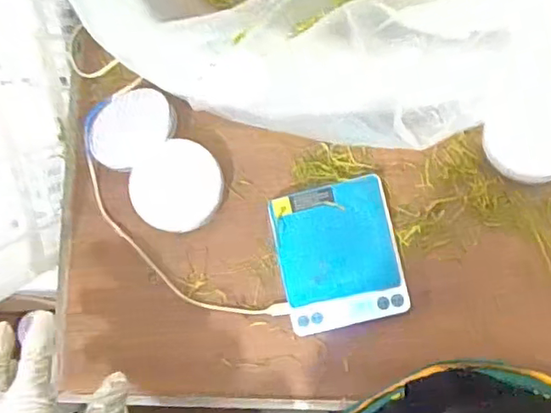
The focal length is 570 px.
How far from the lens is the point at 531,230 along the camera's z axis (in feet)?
1.57

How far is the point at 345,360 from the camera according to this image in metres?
0.49

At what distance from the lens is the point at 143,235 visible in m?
0.56

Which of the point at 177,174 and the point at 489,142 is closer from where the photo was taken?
the point at 489,142

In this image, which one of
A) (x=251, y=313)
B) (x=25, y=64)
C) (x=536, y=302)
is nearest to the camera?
(x=536, y=302)

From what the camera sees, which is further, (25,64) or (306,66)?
(25,64)

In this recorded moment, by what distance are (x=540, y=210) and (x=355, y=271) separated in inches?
6.78

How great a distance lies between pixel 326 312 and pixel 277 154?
0.16 m

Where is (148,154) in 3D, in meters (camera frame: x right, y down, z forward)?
(-0.114, -0.046, 0.551)

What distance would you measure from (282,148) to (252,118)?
43 millimetres

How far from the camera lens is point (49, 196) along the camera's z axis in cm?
58.3

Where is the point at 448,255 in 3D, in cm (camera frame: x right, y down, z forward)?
(15.4, 4.4, 48.5)

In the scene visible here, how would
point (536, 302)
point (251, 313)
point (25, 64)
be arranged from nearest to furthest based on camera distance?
point (536, 302)
point (251, 313)
point (25, 64)

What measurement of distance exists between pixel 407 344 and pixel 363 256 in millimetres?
86

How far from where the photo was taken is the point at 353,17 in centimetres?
42.7

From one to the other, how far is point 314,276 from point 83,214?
0.796ft

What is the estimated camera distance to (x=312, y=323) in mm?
497

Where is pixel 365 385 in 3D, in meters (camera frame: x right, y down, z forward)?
(0.081, 0.159, 0.486)

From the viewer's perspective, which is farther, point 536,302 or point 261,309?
point 261,309

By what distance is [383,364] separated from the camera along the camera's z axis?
1.578 feet

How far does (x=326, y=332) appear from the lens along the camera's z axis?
0.50 m

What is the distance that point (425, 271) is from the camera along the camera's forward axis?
0.48 metres

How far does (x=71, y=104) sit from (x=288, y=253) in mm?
278
